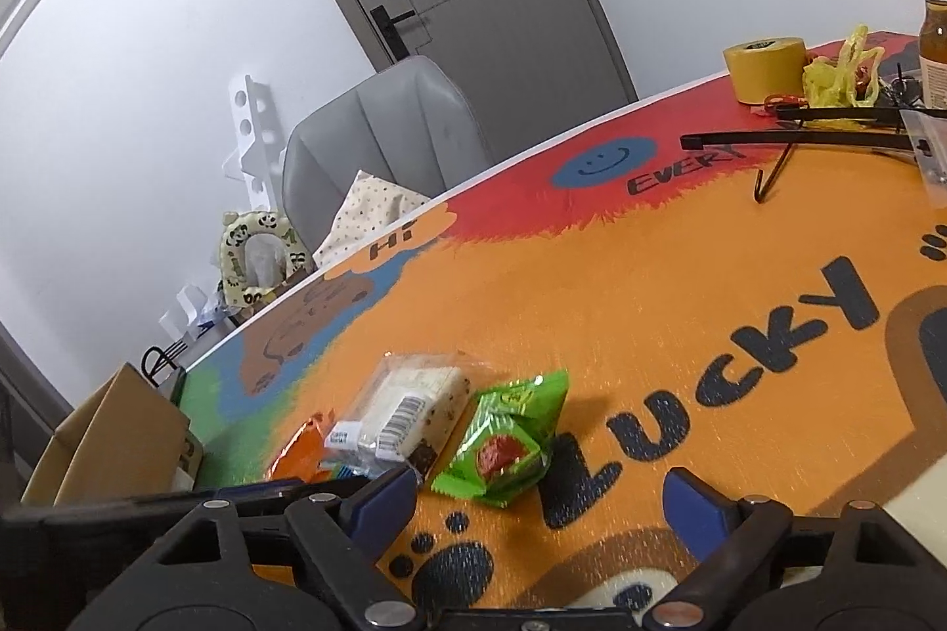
in the frame, does the yellow tape roll sit left or right of the box seen at column 125, row 442?
Answer:
right
Pretend the robot grabs the green packet and brings it to the box seen at column 125, row 442. Does the gripper carry it left or right in the frame?
Answer:
left
Is the green packet less than 1.8cm in width?
Answer:
no
Judging by the image, which way, down or up, should the yellow tape roll go to reach the green packet?
Answer:
down
The box seen at column 125, row 442 remains still. In the picture, must the yellow tape roll travel down or up to get to it?
Answer:
down
i need to know: does the green packet go farther from the camera or closer to the camera when it's moved to the yellow tape roll?
Answer:
farther
